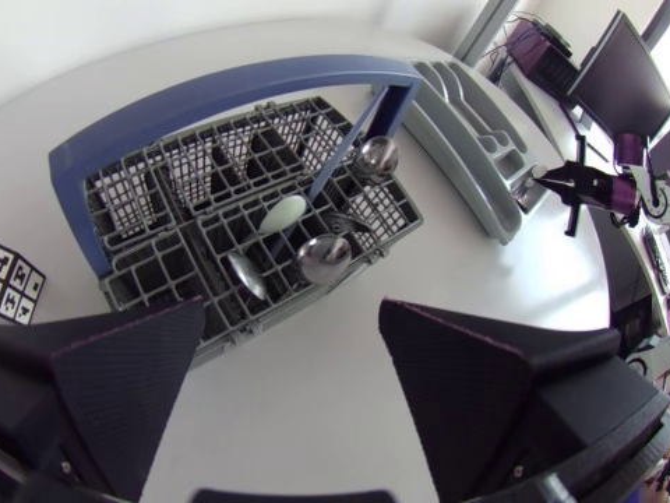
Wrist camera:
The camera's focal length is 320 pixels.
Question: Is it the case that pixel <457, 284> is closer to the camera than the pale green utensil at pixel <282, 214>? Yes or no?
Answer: no

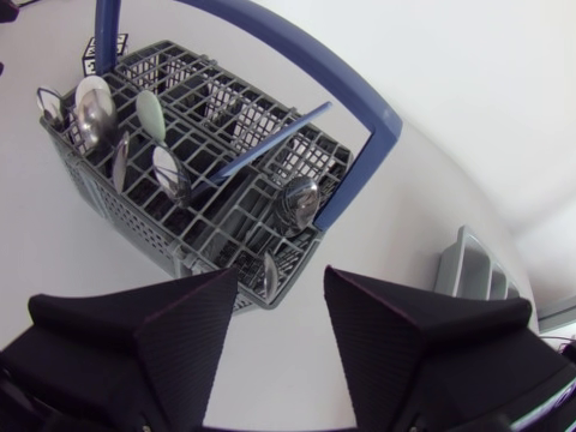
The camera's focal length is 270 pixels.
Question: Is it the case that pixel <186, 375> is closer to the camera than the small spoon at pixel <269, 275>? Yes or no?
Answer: yes

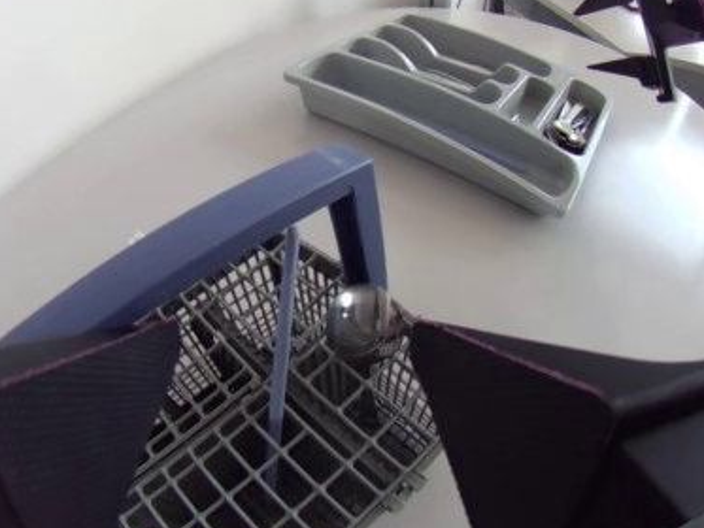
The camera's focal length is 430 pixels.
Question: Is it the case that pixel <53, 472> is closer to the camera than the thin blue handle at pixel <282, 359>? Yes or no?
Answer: yes

